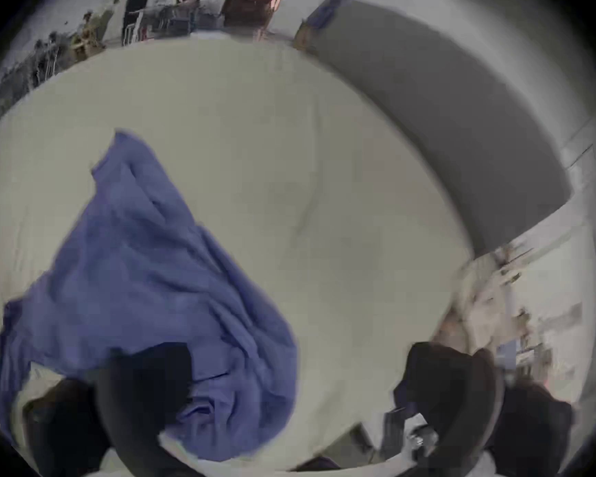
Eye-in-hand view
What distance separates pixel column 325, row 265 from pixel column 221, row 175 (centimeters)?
18.9 centimeters.
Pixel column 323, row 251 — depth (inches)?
10.6 inches.
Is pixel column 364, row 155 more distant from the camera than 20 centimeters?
Yes.
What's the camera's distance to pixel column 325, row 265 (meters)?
0.262 meters.
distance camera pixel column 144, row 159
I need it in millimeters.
200 millimeters.
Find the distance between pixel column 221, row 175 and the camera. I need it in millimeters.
247 millimeters.
